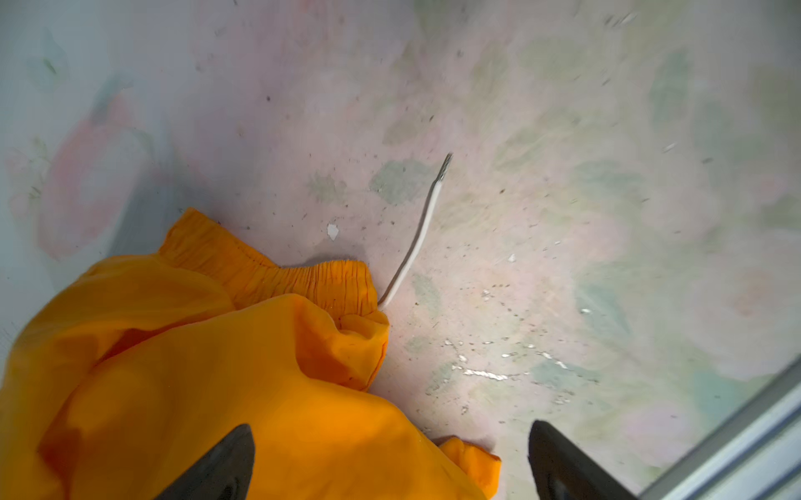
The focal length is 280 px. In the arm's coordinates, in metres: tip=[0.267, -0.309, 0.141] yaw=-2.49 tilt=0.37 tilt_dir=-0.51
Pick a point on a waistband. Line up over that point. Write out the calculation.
Waistband: pixel (278, 273)
Spot straight below the gripper: (413, 315)
Offset right in the picture ~ -0.110 m
Offset up in the picture ~ 0.031 m
Picture right, in the arm's axes = (cos(yaw), sin(yaw)) = (cos(-2.49), sin(-2.49)) = (-0.795, -0.606)
Picture up, in the arm's axes = (-sin(yaw), cos(yaw)) = (0.606, -0.795)
Move = offset right * picture right + offset up * picture up = -0.110 * (-0.795, -0.606) + 0.031 * (0.606, -0.795) = (0.106, 0.042) m
Target = tip + move = (0.267, -0.309) + (0.106, 0.042) = (0.373, -0.267) m
Length of the move = sqrt(0.106**2 + 0.042**2) = 0.114 m
Lined up before the move (within 0.02 m)? 0.114 >= 0.02, so no
